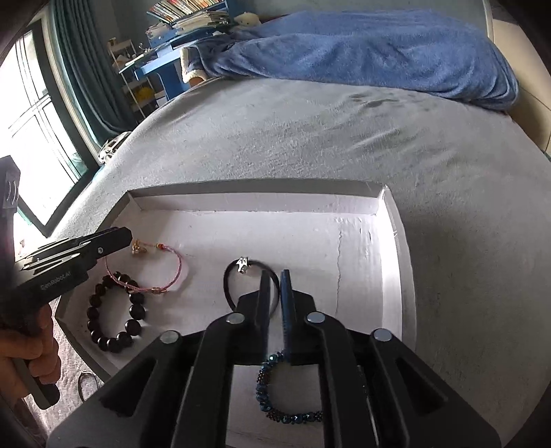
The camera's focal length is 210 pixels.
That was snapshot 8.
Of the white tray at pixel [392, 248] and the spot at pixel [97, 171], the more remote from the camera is the spot at pixel [97, 171].
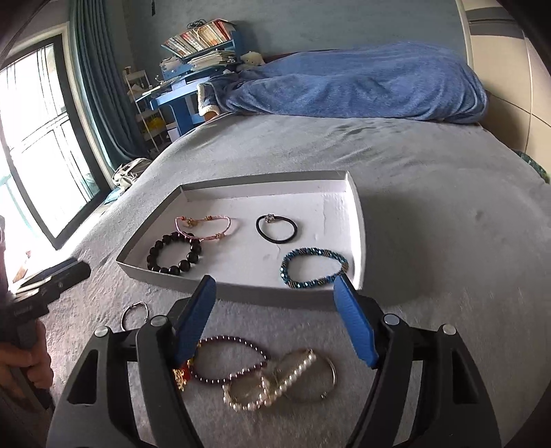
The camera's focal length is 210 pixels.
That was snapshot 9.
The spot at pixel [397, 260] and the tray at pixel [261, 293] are 0.145 metres apart.
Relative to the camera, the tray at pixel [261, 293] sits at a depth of 0.166 metres.
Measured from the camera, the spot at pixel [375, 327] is 0.069 metres away.
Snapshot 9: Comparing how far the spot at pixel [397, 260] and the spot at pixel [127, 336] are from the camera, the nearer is the spot at pixel [127, 336].
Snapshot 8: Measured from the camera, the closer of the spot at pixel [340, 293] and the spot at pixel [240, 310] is the spot at pixel [240, 310].
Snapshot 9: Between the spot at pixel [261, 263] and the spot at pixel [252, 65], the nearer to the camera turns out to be the spot at pixel [261, 263].
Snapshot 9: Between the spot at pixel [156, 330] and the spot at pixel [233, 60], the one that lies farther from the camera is the spot at pixel [233, 60].
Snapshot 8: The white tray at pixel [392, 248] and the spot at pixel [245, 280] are 0.108 metres apart.
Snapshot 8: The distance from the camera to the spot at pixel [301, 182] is 0.166 metres.
